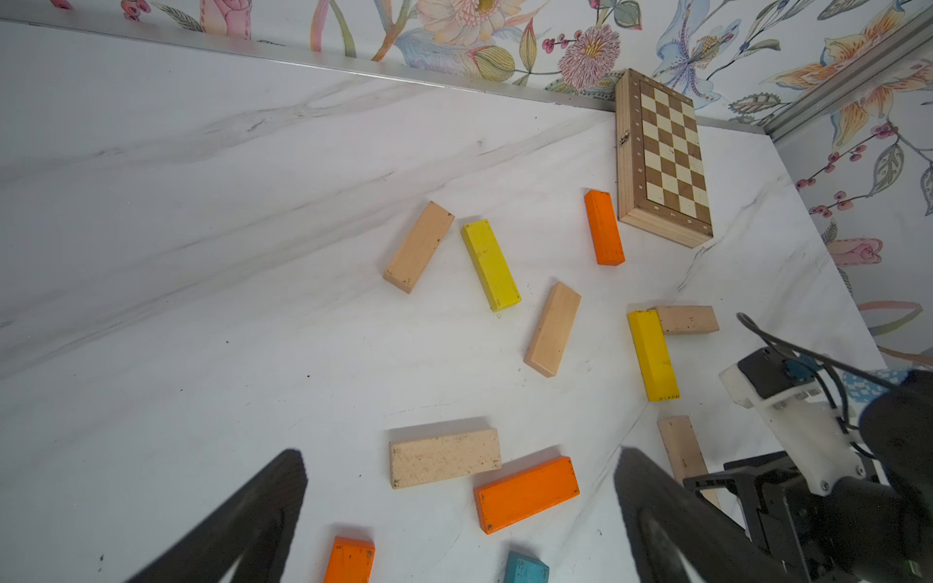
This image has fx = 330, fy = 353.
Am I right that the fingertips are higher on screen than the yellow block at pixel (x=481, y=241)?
No
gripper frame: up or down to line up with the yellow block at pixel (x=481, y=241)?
Down
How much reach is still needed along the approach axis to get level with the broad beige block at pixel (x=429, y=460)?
10.6 cm
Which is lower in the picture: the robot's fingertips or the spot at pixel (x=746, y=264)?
The robot's fingertips
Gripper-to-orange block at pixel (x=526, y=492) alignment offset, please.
Right: 5.2 cm / down: 17.4 cm
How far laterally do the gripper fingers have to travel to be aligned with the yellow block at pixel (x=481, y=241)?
Right: 1.9 cm
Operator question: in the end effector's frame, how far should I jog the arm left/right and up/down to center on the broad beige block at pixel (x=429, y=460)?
Left: 2.5 cm / down: 14.0 cm
